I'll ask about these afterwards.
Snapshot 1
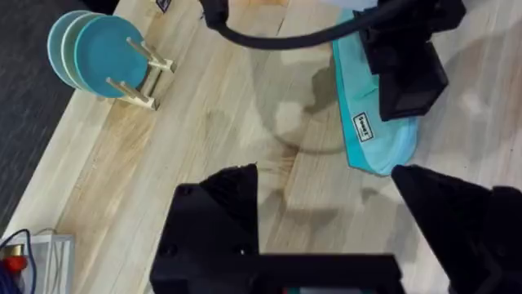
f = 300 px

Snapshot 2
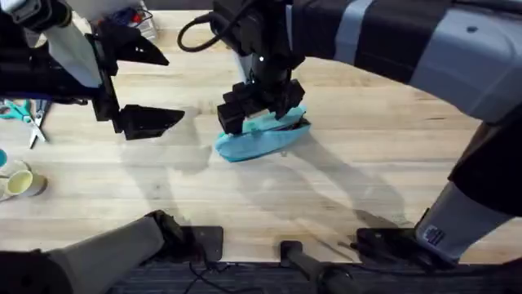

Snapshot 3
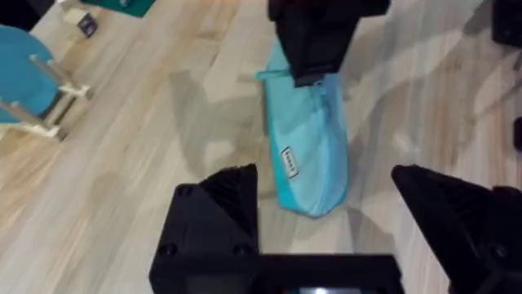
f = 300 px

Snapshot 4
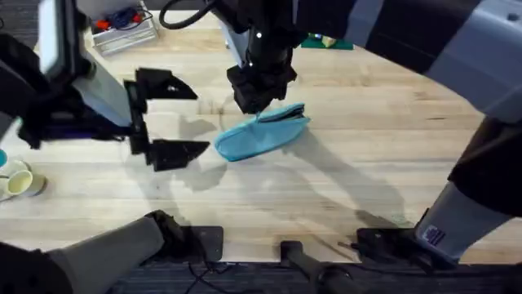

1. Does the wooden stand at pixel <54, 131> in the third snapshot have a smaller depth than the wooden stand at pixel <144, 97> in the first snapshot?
yes
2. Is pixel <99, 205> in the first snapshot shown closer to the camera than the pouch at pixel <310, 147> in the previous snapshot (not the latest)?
no
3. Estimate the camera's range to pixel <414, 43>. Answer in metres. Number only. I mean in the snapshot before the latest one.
0.436
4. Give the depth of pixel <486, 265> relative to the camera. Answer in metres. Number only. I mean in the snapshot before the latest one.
0.104
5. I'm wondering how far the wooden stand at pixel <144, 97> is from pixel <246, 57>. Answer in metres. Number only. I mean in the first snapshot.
0.168
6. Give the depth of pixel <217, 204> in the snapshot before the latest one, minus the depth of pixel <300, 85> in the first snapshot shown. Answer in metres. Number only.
-0.299
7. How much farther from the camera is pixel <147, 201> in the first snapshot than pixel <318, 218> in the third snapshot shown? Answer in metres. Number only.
0.099
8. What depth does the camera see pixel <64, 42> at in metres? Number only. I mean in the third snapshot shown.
0.472
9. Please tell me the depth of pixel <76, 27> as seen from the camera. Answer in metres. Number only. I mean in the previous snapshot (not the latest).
0.452
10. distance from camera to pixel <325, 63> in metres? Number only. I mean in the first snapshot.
0.429
